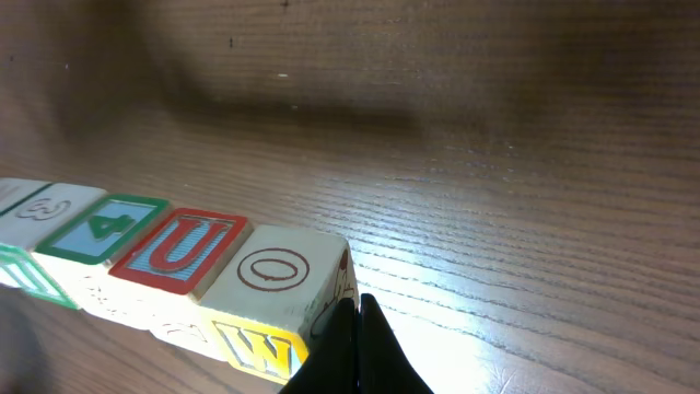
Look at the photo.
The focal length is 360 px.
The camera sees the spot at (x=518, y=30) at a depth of 14 centimetres.
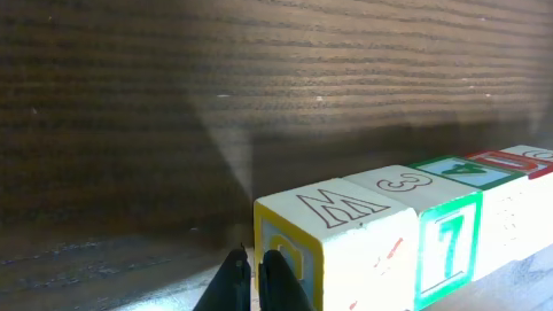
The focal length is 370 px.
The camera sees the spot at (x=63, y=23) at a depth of 7 centimetres.
